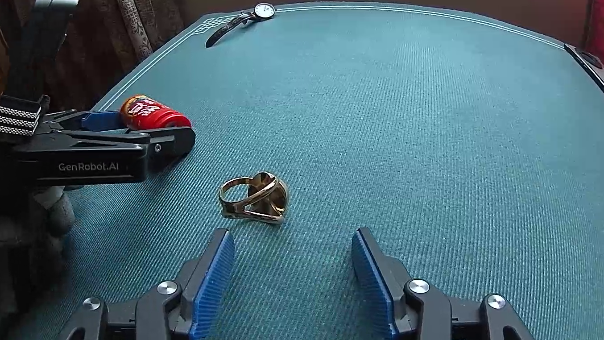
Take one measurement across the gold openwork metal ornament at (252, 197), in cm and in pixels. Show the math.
True size ≈ 2.3 cm
Edges: (250, 218), (256, 174)
Size in the image = sqrt((256 - 250)^2 + (218 - 174)^2) = 44 px
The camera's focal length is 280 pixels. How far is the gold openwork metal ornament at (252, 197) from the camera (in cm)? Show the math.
Depth = focal length * true size / size in the image = 280 * 2.3 / 44 = 14.6 cm
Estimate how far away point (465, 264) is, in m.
0.106
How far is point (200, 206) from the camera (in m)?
0.157
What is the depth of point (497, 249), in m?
0.106
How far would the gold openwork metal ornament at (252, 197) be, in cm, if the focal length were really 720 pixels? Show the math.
Depth = focal length * true size / size in the image = 720 * 2.3 / 44 = 37.6 cm
